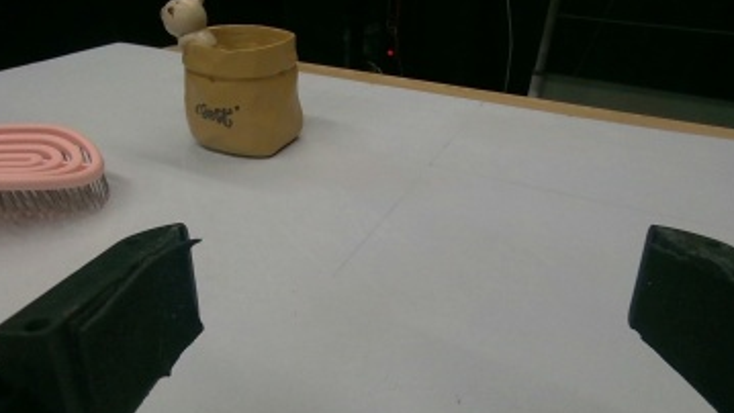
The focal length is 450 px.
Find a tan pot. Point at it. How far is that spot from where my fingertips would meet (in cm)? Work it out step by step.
Where the fingertips would meet: at (410, 252), depth ~ 11.2 cm
Tan pot: at (242, 90), depth ~ 29.1 cm
Ahead = object depth - fingertip depth = 29.1 - 11.2 = 17.9 cm
Right of the fingertips ~ -9.6 cm
Down from the fingertips ~ -9.6 cm
Total distance = sqrt(ahead**2 + right**2 + down**2) = sqrt(17.9**2 + (-9.6)**2 + (-9.6)**2) = 22.5 cm
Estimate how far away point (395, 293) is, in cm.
20.9
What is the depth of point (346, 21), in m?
1.649
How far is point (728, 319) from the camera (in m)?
0.070
